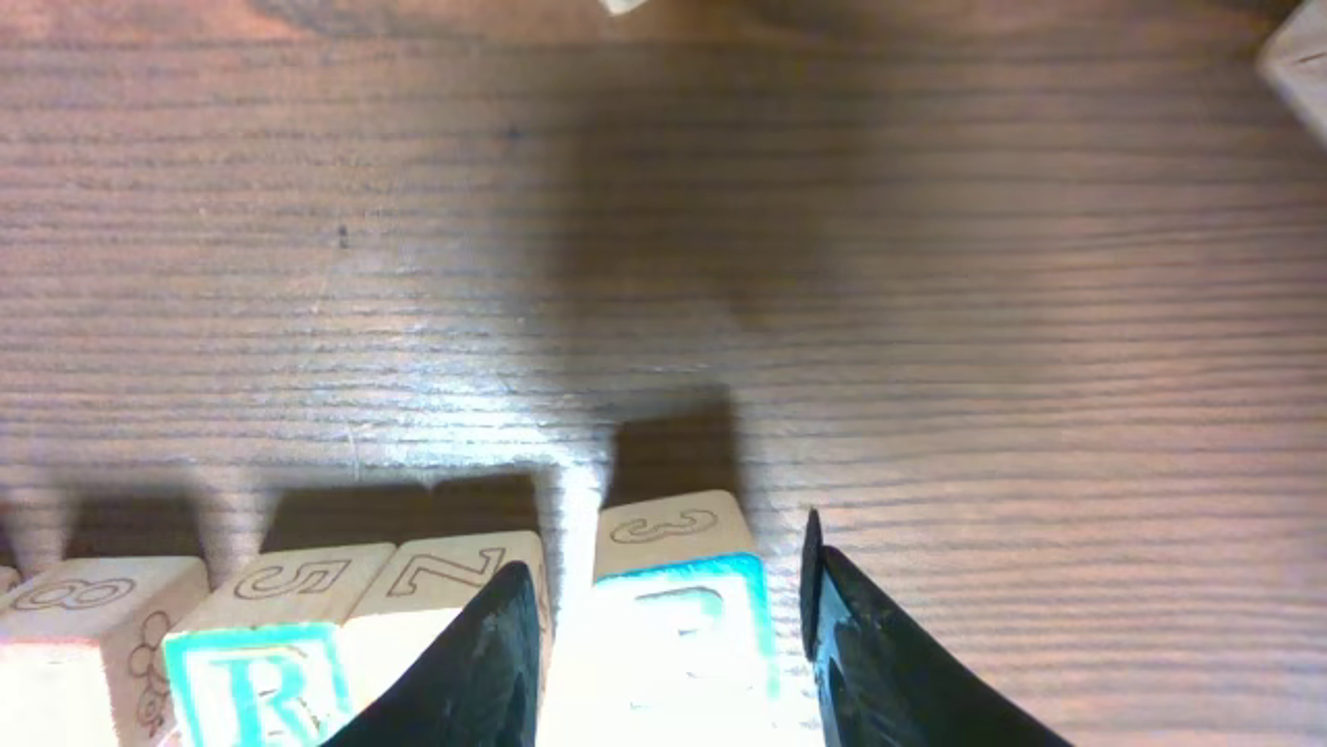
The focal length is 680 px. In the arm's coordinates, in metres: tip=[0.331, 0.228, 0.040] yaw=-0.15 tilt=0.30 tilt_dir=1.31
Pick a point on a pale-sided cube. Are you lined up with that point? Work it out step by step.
Pale-sided cube: pixel (90, 615)
Going straight down, the gripper lands at: (652, 557)
Error right in the image ≈ -0.100 m
Error up in the image ≈ -0.012 m
Image right, in the arm's axes = (cos(yaw), sin(yaw)) = (cos(-0.15), sin(-0.15)) = (0.989, -0.149)
Image up, in the arm's axes = (-sin(yaw), cos(yaw)) = (0.149, 0.989)
Move = error right * image right + error up * image up = -0.100 * (0.989, -0.149) + (-0.012) * (0.149, 0.989) = (-0.101, 0.003) m
Target = tip + move = (0.331, 0.228) + (-0.101, 0.003) = (0.230, 0.231) m
Length of the move = sqrt((-0.101)^2 + 0.003^2) = 0.101 m
Lined up (within 0.02 m)? 0.101 >= 0.02, so no
